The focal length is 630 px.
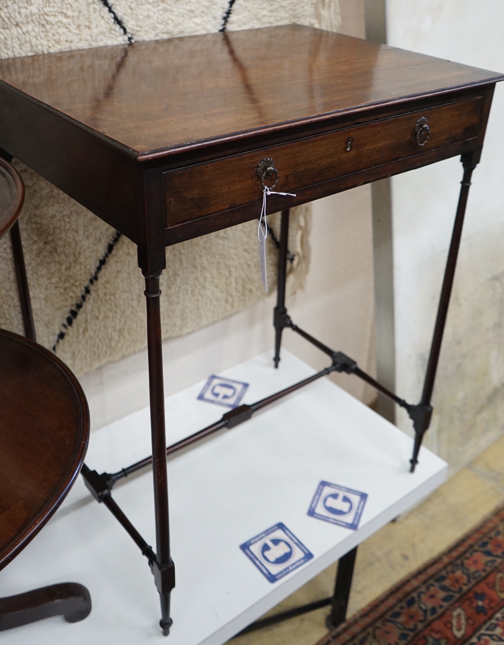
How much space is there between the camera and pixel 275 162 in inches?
29.8

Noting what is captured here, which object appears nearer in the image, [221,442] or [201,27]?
[201,27]

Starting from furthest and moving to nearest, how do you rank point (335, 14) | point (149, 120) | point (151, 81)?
point (335, 14) → point (151, 81) → point (149, 120)

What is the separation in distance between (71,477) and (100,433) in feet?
2.09

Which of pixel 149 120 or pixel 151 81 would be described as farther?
pixel 151 81

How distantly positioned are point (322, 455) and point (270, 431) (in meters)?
0.13

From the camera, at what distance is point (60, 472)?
719 millimetres

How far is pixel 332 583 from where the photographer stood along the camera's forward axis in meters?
1.49

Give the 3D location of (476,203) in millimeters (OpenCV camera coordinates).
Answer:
(554, -292, 1555)

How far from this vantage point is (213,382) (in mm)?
1504

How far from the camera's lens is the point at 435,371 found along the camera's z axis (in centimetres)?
124

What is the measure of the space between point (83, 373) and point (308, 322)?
64cm

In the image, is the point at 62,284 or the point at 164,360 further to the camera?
the point at 164,360

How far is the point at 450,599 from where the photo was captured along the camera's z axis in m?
1.44

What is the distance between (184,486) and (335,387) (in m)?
0.49

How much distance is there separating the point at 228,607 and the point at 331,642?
1.57ft

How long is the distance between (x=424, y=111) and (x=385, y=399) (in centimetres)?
83

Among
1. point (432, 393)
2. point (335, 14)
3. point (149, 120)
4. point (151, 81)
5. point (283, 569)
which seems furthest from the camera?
point (432, 393)

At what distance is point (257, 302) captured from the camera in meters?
1.50

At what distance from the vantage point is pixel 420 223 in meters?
1.40

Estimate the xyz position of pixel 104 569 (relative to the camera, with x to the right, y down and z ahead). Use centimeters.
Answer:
(-25, 42, 106)

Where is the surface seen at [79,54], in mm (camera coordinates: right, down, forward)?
(-265, -411, 975)

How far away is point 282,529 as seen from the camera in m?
1.14
